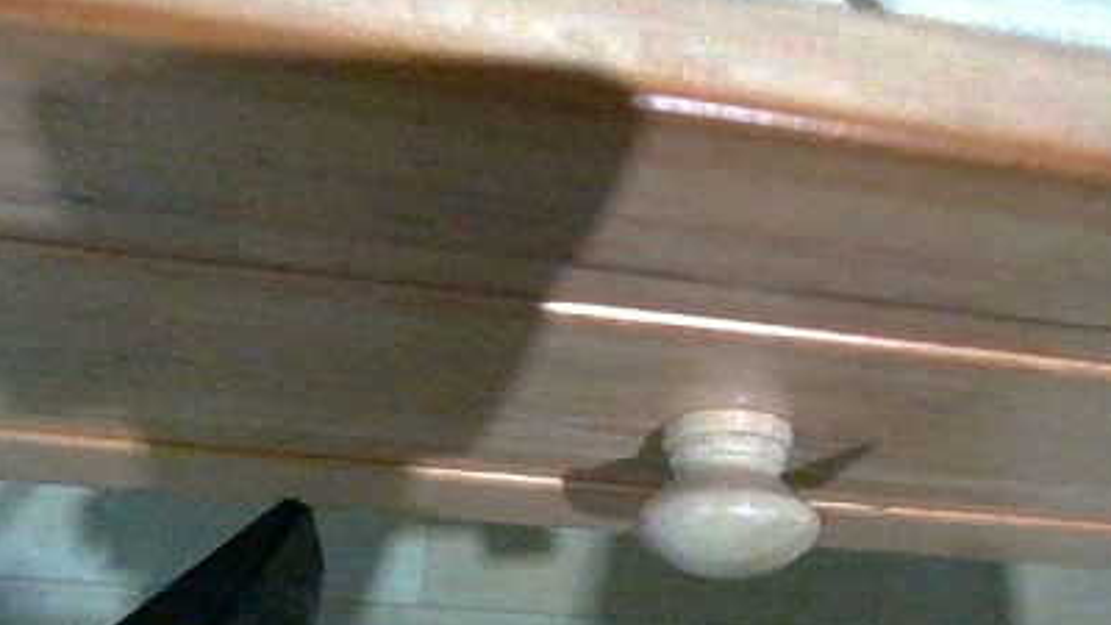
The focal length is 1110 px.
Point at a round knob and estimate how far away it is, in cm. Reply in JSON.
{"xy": [726, 523], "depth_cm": 12.4}
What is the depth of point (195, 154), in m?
0.084
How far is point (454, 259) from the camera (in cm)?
9.8
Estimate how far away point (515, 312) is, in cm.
10.8
